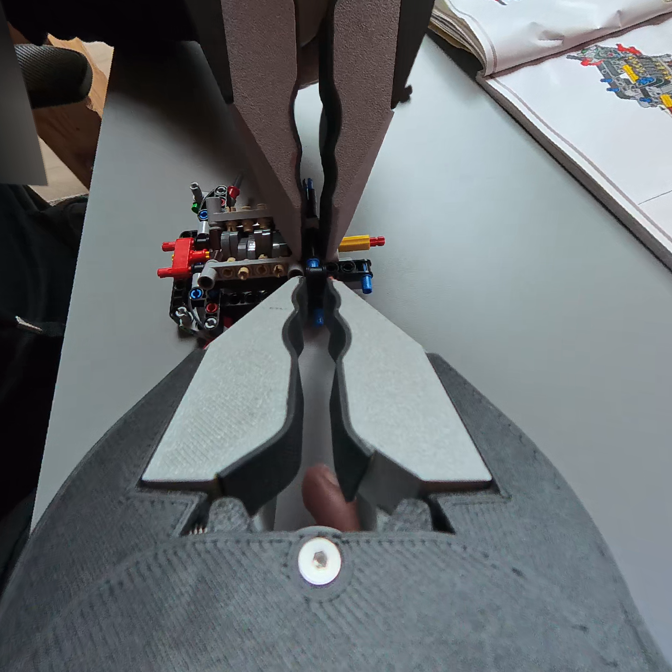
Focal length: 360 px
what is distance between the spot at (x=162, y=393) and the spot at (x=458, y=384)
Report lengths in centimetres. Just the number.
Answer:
7.0
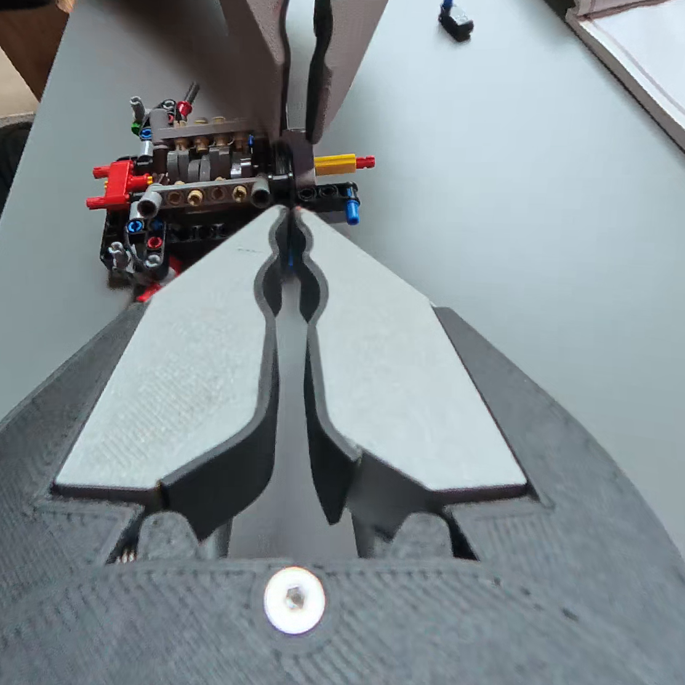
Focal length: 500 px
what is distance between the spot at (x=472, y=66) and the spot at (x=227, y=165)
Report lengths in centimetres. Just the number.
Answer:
14.0
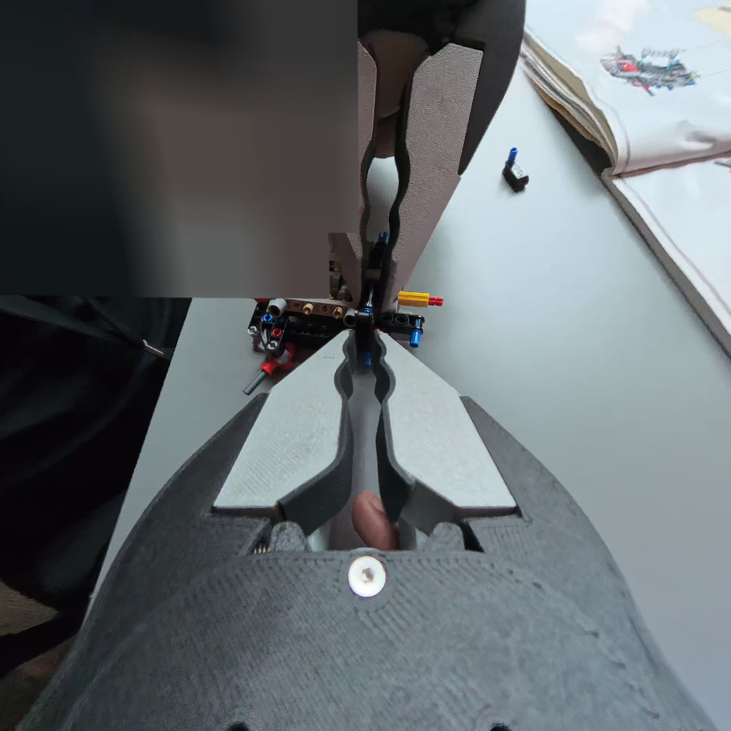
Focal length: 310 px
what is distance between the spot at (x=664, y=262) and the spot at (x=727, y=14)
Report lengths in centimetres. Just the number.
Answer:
26.6
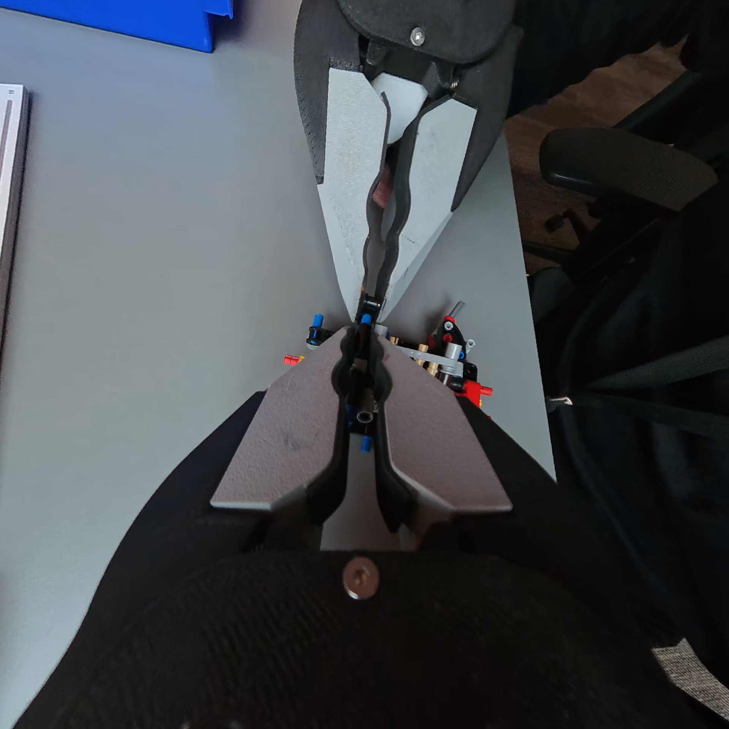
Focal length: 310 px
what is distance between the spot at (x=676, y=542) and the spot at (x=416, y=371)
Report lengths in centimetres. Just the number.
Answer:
21.8
